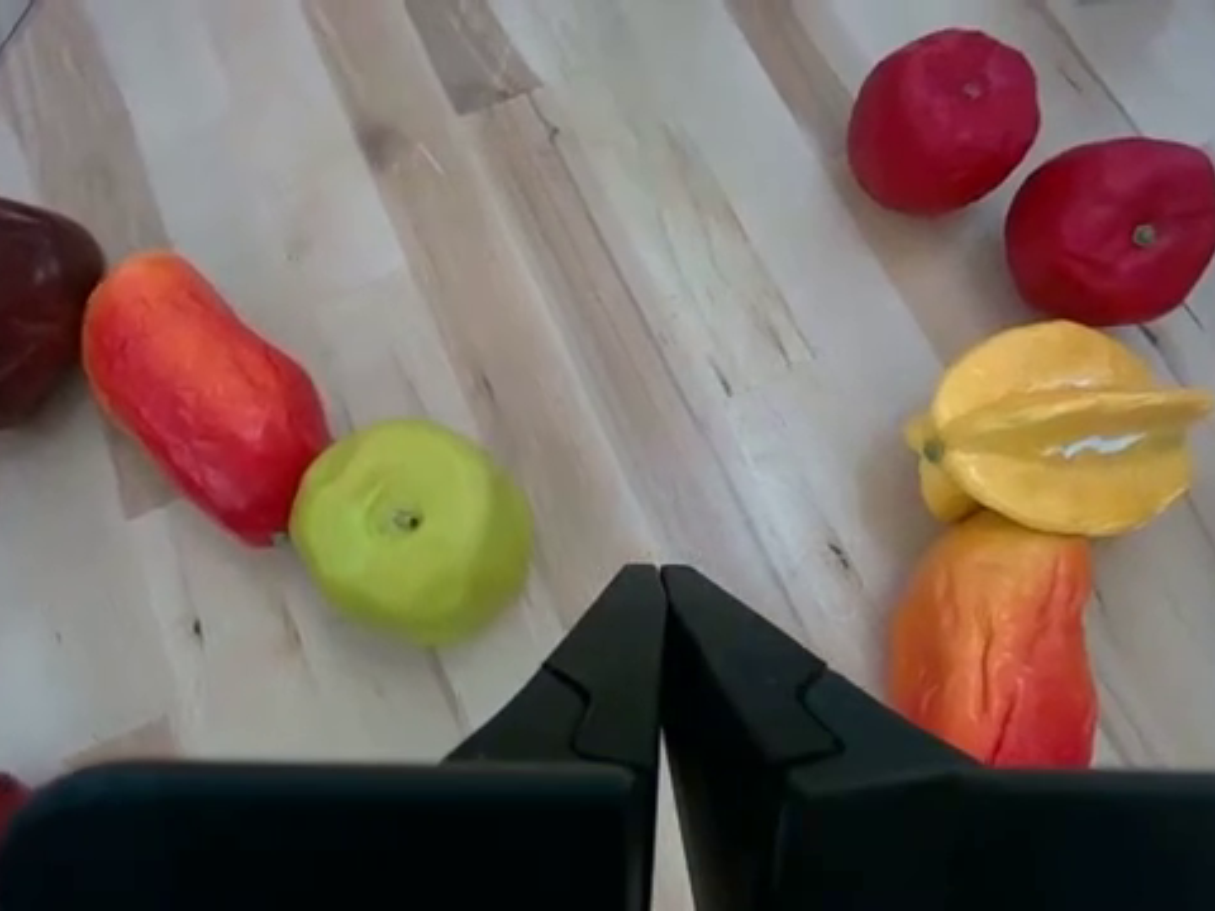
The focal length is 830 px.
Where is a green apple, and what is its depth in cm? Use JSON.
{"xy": [408, 530], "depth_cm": 23.9}
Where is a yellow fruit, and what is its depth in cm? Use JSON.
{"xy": [1049, 433], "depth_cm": 25.2}
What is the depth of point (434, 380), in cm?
31.9
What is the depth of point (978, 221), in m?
0.337
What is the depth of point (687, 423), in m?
0.313
